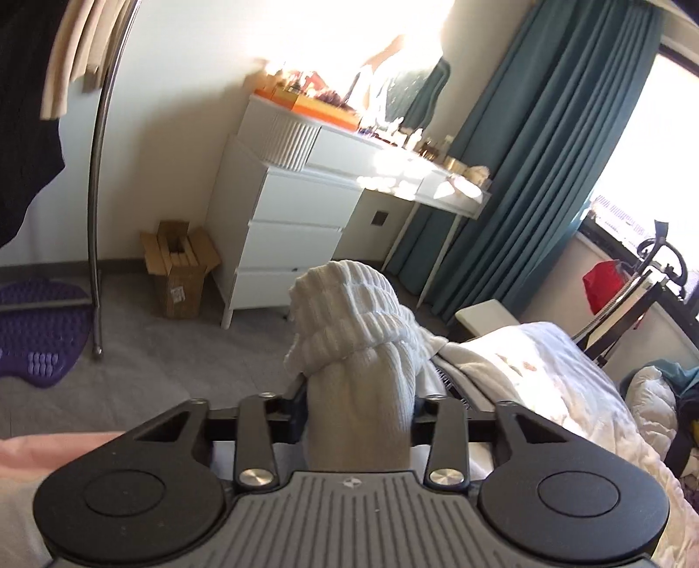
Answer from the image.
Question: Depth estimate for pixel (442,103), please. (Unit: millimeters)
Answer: 1418

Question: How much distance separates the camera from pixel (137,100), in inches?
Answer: 28.6

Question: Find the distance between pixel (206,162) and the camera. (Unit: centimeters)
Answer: 102.2

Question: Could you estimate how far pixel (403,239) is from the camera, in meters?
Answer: 1.935

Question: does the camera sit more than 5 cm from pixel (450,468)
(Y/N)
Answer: Y.

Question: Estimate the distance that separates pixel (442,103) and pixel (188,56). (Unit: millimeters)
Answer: 1235

